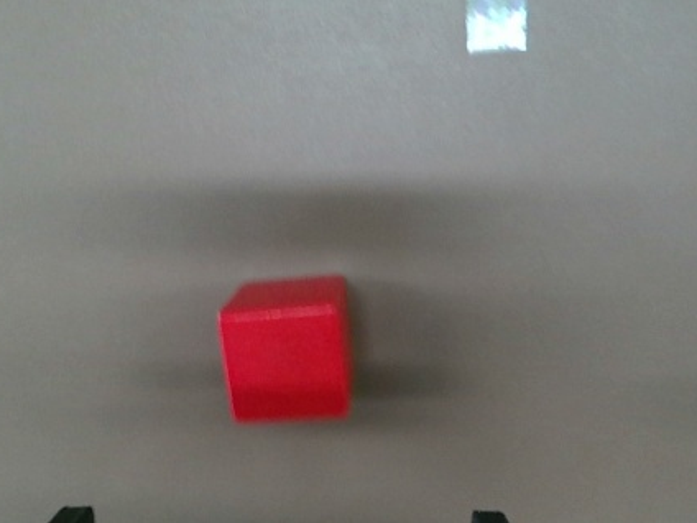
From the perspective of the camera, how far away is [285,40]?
26.4 centimetres

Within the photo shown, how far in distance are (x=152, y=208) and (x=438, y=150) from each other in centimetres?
12.7

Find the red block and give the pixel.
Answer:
(286,347)

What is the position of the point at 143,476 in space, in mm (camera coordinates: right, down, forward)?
(-102, 107, 310)

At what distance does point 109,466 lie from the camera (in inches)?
12.20

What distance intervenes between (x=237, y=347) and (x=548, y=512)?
0.583ft

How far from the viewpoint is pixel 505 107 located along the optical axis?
0.267 m

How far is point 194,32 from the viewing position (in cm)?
26.4

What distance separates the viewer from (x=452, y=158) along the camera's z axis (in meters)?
0.273

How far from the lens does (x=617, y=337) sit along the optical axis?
28.8 cm

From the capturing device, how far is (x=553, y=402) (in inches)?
11.64

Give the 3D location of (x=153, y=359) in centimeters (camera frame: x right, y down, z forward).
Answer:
(-9.2, 4.6, 29.7)

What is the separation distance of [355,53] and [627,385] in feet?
0.626

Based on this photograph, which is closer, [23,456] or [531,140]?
[531,140]

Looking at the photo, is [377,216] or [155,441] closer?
[377,216]

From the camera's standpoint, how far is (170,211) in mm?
281

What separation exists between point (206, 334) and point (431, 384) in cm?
10.7

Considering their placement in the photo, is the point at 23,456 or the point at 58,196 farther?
the point at 23,456
